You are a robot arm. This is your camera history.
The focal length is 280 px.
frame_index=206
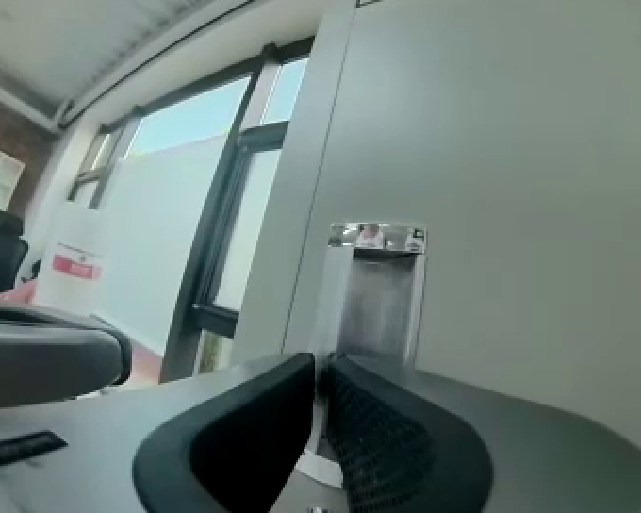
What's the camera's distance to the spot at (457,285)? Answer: About 3.8 inches
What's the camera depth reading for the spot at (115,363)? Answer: About 4.0 inches
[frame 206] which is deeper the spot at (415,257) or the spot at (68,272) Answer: The spot at (68,272)
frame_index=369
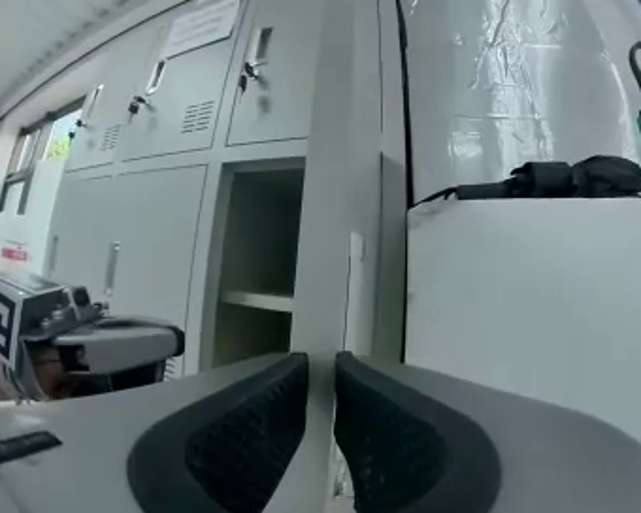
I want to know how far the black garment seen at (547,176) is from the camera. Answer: About 10.8 inches
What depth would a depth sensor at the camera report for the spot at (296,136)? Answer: About 15.8 inches
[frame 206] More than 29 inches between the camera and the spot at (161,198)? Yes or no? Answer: Yes
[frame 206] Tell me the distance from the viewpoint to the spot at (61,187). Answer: About 92.3 inches
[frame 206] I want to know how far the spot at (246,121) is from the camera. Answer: About 50.6 inches
